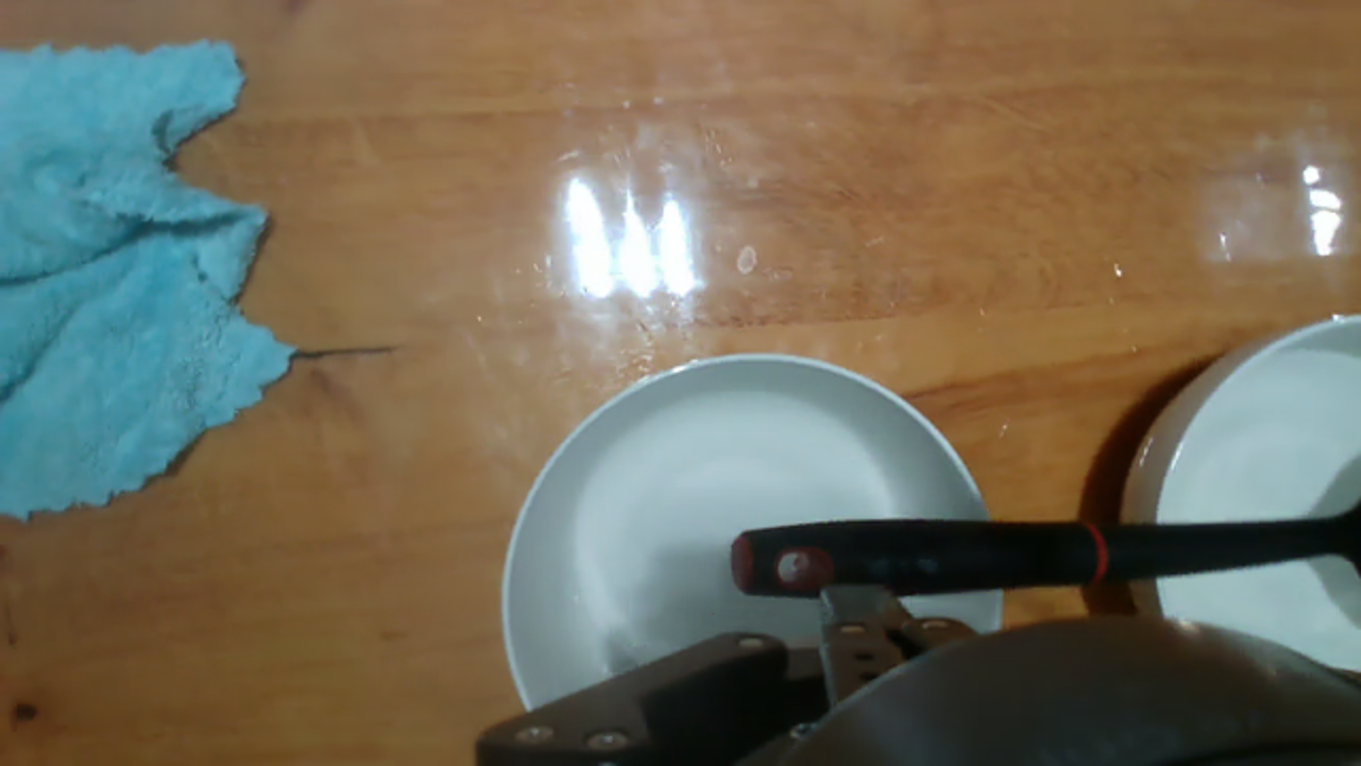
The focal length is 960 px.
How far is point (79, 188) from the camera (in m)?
0.40
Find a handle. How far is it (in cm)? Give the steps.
Location: (915, 556)
Endpoints: (1038, 523), (1039, 585)
Apparent span = √((1039 − 1038)² + (585 − 523)²) = 62 px
True span ≈ 2.1 cm
Depth = focal length × true span ÷ apparent span = 960 × 2.1 ÷ 62 = 32.5 cm
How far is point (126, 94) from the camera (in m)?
0.42
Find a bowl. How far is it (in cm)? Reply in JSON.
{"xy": [753, 439], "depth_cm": 41.6}
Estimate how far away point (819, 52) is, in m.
0.44
